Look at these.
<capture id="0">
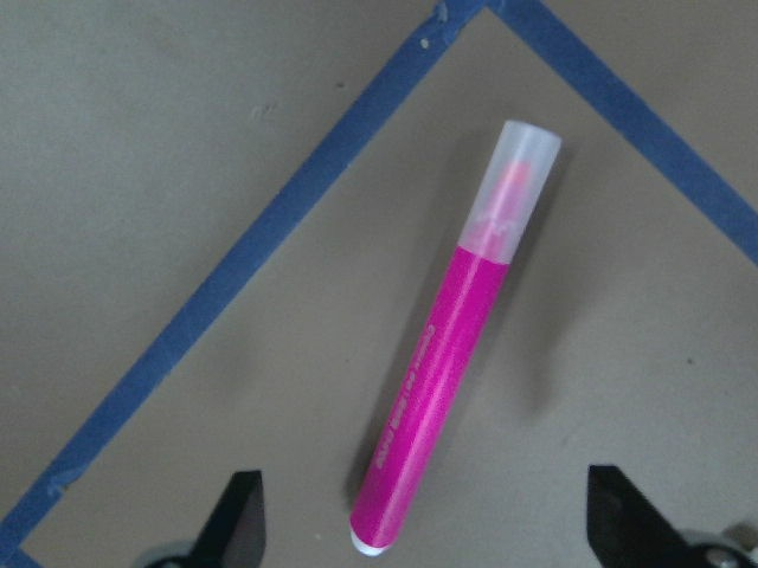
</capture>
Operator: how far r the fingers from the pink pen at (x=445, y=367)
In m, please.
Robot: Roughly 0.036 m.
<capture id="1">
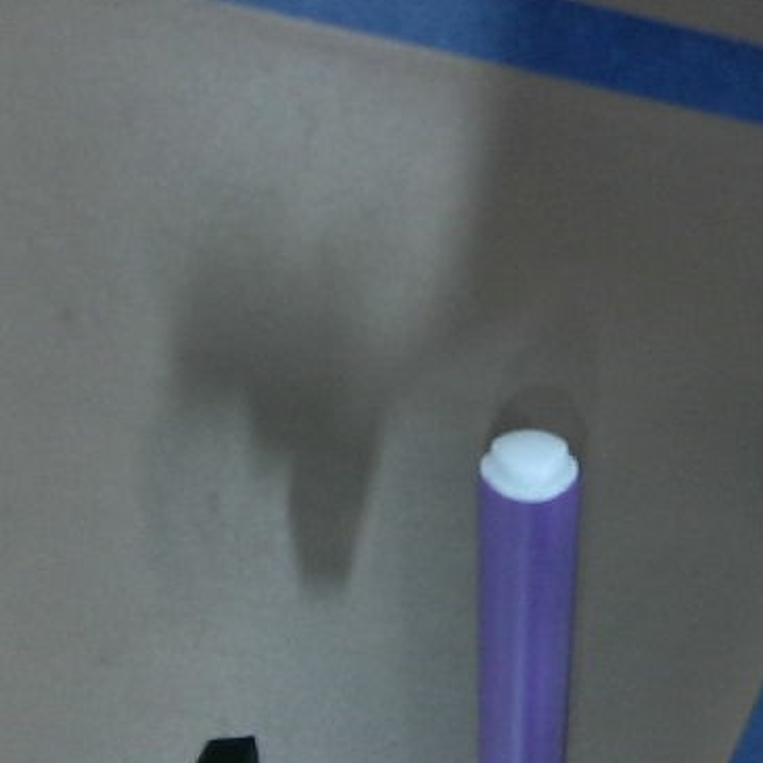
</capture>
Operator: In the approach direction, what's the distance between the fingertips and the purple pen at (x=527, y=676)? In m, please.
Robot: Estimated 0.009 m.
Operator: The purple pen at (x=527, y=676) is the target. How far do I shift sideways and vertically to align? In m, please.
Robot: I'd say 0.003 m to the left and 0.010 m up.
